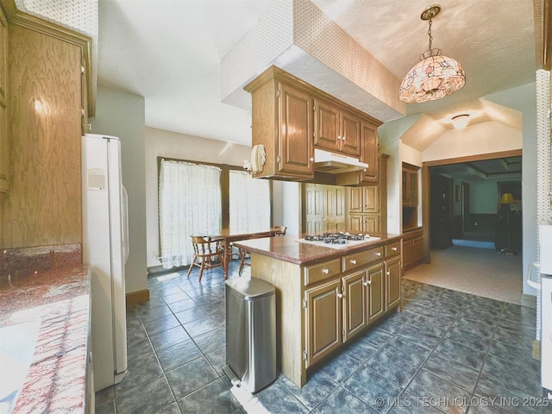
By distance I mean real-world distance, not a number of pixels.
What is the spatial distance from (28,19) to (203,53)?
120 centimetres

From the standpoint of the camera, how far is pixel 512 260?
16.9ft

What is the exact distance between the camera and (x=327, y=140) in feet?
7.83

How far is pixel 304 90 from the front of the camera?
2131 mm

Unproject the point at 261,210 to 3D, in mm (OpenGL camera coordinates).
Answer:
(-374, -79, -5809)

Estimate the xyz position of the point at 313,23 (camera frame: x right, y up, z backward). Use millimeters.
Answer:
(284, 1387, -1671)

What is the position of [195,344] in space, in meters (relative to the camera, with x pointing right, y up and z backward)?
(-0.77, -1.31, -2.10)

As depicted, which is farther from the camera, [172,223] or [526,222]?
[172,223]

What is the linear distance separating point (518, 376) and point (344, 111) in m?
2.74

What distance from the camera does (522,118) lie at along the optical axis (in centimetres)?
302

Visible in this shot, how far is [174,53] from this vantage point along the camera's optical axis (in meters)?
2.17

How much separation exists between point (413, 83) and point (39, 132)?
2.69 metres

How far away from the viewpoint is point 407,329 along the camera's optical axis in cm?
229

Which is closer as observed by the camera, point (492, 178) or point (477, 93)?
point (477, 93)

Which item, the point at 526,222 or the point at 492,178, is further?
the point at 492,178

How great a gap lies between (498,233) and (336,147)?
7.07 metres

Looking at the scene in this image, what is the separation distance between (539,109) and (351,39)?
1.93 m

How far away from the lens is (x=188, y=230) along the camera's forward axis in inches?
179

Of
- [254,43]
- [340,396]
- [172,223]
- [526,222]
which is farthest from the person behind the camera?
[172,223]

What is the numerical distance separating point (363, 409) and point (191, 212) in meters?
4.11

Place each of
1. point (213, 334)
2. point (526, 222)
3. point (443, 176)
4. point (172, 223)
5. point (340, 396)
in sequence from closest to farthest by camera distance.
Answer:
1. point (340, 396)
2. point (213, 334)
3. point (526, 222)
4. point (172, 223)
5. point (443, 176)

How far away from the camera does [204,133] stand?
4.60 meters

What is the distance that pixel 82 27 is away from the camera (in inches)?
59.9
